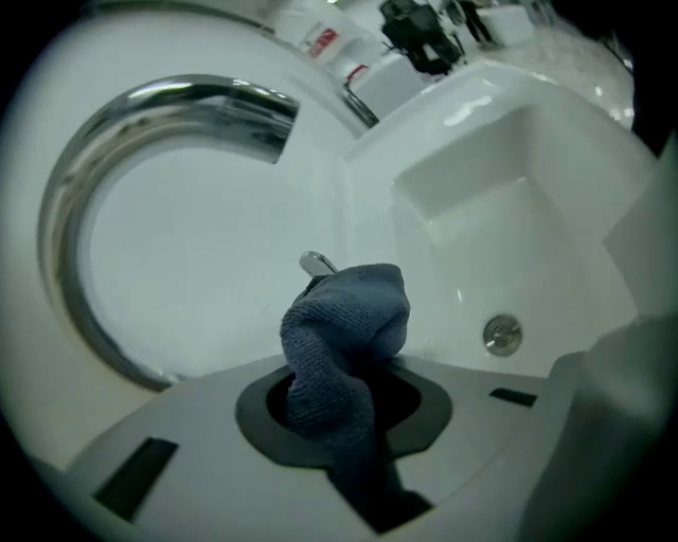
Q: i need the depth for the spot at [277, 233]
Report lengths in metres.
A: 0.210 m
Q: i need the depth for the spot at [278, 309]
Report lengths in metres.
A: 0.178 m
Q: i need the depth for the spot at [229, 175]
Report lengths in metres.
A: 0.176 m
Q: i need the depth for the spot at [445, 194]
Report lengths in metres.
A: 0.266 m
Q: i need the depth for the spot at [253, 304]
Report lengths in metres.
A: 0.161 m
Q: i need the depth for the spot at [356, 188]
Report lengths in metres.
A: 0.330 m
